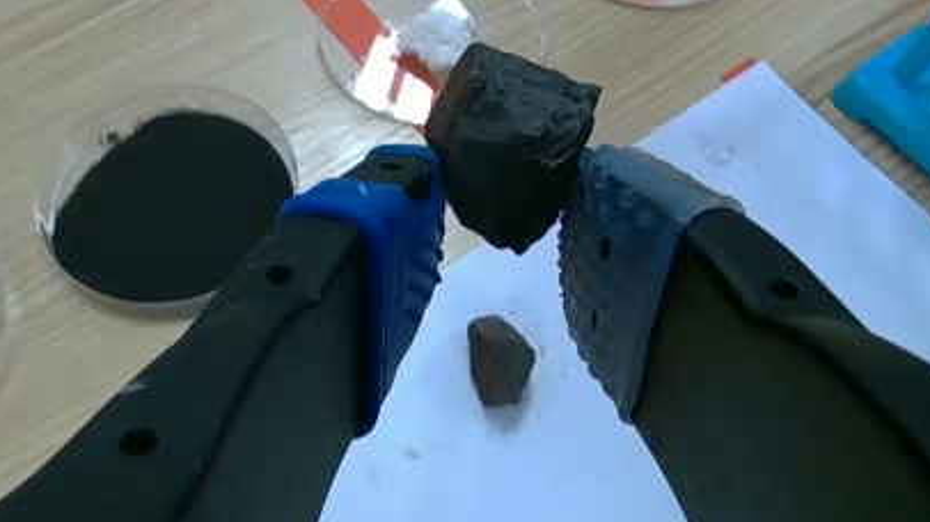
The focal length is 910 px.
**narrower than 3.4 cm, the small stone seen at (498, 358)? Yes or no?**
Yes

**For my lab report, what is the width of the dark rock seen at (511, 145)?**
Roughly 2.4 cm

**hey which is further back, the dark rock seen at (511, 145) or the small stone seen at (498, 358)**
The small stone

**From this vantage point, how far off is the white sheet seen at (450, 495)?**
Roughly 26.1 cm

